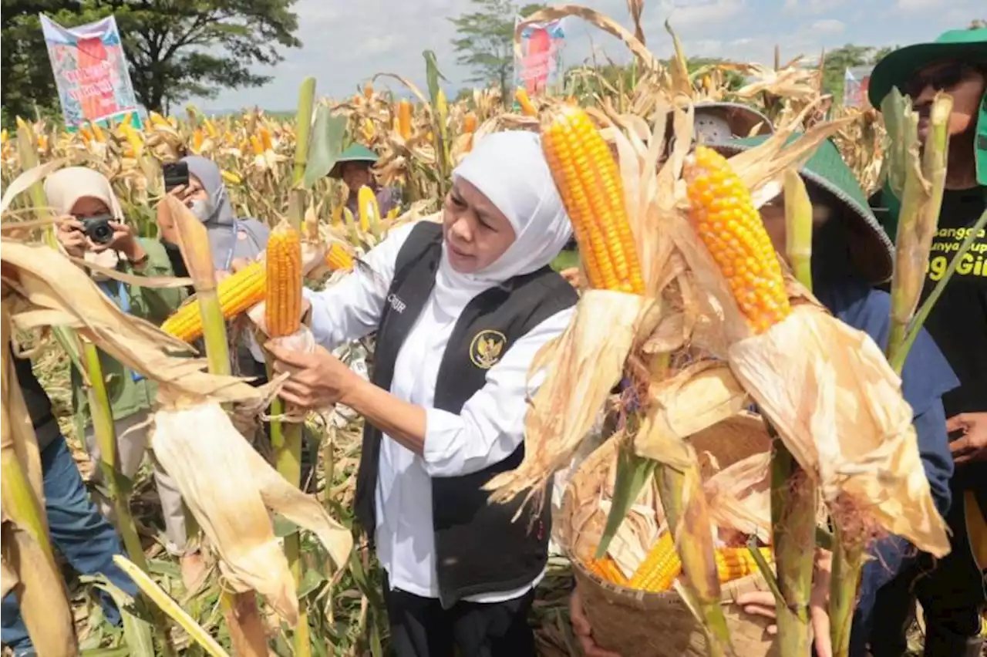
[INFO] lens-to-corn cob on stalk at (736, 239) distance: 766mm
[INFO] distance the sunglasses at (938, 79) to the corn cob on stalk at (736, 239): 911mm
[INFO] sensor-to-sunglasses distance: 1460mm
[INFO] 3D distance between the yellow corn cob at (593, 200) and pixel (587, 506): 675mm
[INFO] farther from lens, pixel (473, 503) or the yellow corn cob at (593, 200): pixel (473, 503)
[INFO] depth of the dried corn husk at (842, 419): 788mm
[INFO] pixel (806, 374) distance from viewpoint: 788mm
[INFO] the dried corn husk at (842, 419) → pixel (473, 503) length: 775mm
